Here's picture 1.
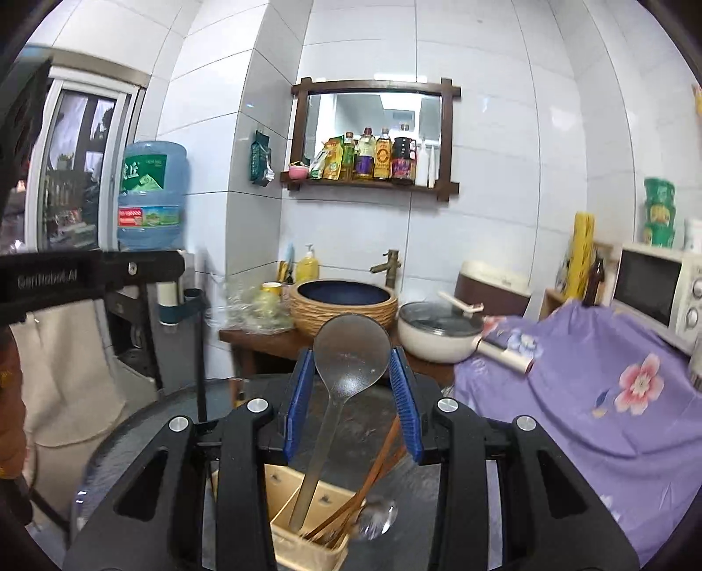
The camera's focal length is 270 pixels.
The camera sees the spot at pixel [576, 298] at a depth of 79.6 centimeters.
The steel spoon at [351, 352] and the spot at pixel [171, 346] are 98.4 centimeters apart.
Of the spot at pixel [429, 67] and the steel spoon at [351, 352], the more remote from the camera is the spot at pixel [429, 67].
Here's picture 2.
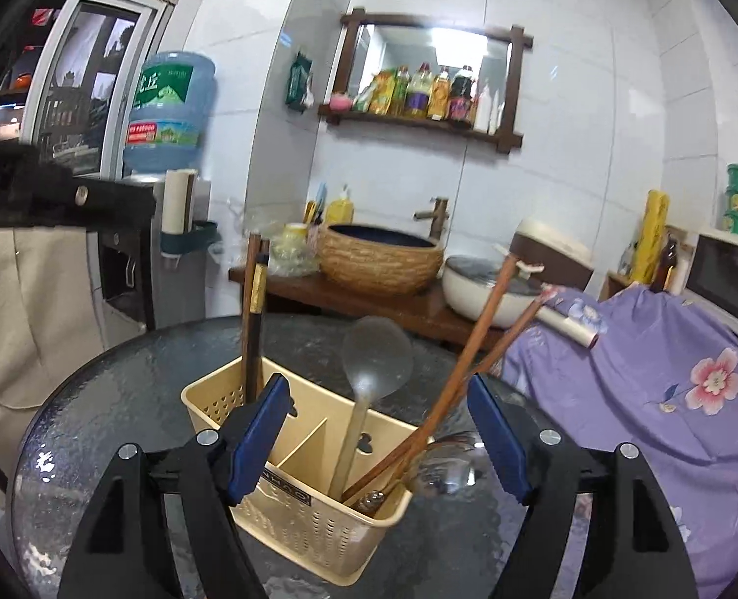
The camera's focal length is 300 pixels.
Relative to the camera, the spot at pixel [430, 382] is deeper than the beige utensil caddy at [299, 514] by 35.5 centimeters.
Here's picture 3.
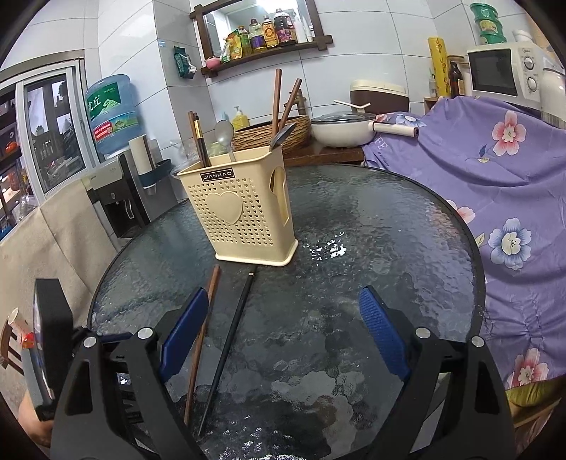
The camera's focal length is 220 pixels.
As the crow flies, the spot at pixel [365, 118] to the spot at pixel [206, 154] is 68.3 centimeters.
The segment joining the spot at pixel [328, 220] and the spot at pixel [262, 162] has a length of 20.1 centimeters.
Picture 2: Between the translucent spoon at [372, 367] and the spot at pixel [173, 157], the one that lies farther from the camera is the spot at pixel [173, 157].
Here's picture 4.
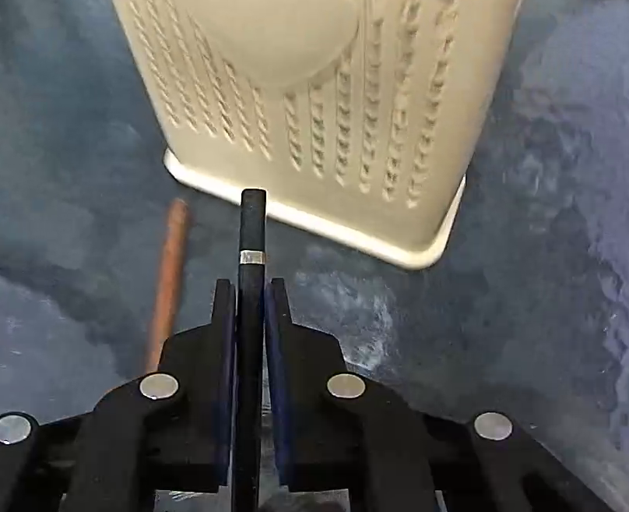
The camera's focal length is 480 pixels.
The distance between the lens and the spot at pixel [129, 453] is 6.6 centimeters.
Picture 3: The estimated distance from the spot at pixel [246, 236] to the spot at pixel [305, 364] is 18.6 centimeters.
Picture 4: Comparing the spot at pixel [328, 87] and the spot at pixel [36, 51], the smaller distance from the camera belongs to the spot at pixel [328, 87].
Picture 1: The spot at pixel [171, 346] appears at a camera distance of 82.8 centimeters.
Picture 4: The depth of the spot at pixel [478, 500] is 6.5 centimeters.
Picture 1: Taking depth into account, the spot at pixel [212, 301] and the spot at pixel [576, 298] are 142.2 centimeters apart.
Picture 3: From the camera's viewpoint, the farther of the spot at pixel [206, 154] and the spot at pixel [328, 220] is the spot at pixel [328, 220].
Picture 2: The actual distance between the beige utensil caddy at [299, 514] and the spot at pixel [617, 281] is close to 126.6 centimeters.
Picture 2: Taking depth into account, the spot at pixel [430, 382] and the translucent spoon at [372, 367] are 38.1 centimeters apart.
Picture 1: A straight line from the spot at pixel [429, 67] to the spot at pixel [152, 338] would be 160.9 centimeters long.
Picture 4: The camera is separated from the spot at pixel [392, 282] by 19.5 centimeters.
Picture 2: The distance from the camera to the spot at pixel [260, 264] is 19.6 centimeters.
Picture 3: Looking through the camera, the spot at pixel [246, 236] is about 30.2 centimeters away.
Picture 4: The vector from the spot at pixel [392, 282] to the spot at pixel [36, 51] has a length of 30.5 centimeters.
